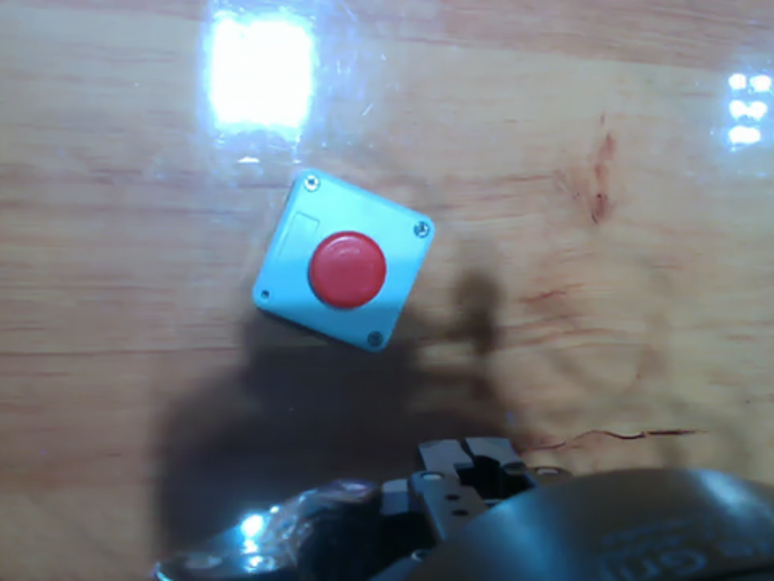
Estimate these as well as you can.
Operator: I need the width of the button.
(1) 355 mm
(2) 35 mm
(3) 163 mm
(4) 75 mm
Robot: (2) 35 mm
